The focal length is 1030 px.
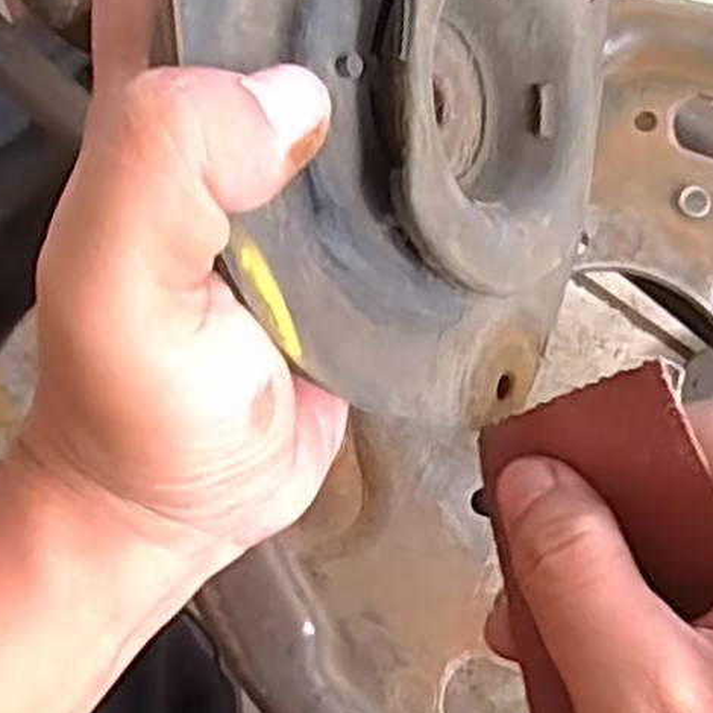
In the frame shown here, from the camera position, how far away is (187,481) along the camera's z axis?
18.5 centimetres

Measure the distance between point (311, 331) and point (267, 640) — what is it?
0.539 feet

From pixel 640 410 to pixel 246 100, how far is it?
10.8 cm

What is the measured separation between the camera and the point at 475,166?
0.227 metres

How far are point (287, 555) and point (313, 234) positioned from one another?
0.582 feet

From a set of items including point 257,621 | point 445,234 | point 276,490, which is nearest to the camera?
point 445,234

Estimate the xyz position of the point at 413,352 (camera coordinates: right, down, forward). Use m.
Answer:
(0.012, -0.001, 0.216)

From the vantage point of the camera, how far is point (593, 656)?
0.194 meters

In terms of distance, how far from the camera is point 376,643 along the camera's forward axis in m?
0.338

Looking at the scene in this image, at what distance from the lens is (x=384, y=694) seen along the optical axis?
13.15 inches

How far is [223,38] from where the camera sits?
0.172 m

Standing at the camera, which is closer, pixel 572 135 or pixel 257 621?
pixel 572 135

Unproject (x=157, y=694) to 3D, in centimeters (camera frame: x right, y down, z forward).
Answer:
(-10.0, 16.9, 52.1)

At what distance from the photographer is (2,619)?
0.190 meters

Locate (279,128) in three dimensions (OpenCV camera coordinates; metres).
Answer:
(-0.012, -0.036, 0.162)

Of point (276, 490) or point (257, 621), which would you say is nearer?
point (276, 490)

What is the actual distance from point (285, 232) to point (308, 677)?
18.6cm

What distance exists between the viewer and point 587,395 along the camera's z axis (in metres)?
0.223

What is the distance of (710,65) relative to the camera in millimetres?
375

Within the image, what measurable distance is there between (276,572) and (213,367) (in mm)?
177

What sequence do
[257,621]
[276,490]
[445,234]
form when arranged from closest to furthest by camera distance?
[445,234]
[276,490]
[257,621]

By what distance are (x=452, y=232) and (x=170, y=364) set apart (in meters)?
0.059
